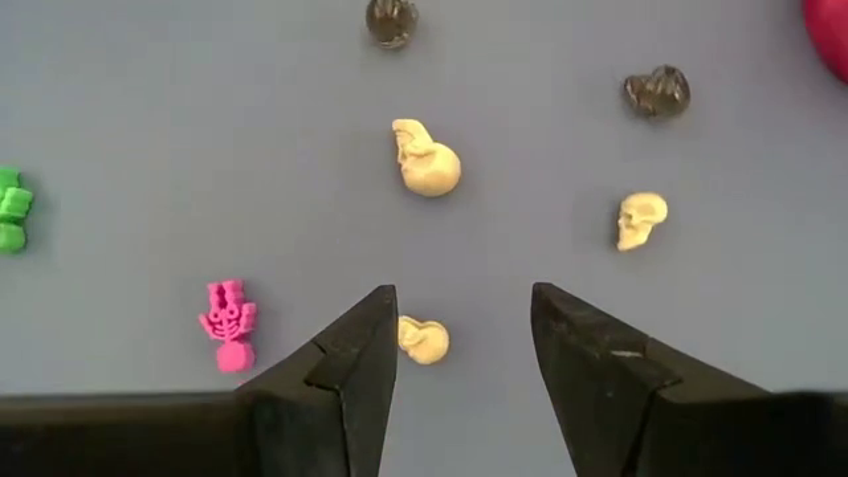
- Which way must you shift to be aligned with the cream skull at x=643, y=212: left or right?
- Right.
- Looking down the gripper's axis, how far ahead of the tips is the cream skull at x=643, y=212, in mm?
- About 60 mm.
